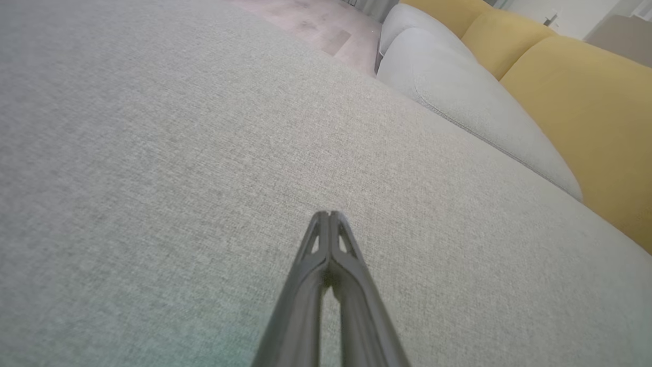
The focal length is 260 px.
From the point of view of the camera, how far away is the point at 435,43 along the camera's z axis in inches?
42.43

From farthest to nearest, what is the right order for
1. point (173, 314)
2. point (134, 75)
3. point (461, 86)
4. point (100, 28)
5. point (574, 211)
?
1. point (461, 86)
2. point (574, 211)
3. point (100, 28)
4. point (134, 75)
5. point (173, 314)

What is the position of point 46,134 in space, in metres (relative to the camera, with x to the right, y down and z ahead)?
(-0.138, -0.024, 0.125)

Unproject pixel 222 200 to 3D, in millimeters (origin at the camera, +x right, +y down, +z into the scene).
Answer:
(-55, 9, 139)

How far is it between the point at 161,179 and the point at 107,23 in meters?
0.17

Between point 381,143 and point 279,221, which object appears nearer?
point 279,221

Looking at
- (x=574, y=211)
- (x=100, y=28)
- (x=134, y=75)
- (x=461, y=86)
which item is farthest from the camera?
(x=461, y=86)

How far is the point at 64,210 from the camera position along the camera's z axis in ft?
0.35

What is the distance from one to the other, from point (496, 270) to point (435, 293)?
68 millimetres

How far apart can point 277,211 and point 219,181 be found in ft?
0.12

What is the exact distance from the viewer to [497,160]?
337 mm

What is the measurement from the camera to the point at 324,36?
175.2 centimetres

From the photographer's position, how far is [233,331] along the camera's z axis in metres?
0.11

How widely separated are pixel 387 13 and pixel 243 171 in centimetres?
353.7

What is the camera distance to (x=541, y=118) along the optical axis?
100.6 cm

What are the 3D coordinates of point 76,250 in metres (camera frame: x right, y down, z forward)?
(-0.102, 0.027, 0.102)

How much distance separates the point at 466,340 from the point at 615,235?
41.7 centimetres

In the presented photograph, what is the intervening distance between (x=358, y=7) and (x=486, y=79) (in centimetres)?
271.5

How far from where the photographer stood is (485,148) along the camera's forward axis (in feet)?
1.14

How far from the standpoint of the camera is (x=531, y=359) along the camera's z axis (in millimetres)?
149

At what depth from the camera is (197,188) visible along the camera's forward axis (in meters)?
0.14

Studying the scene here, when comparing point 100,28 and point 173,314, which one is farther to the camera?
point 100,28

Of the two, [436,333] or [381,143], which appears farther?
[381,143]
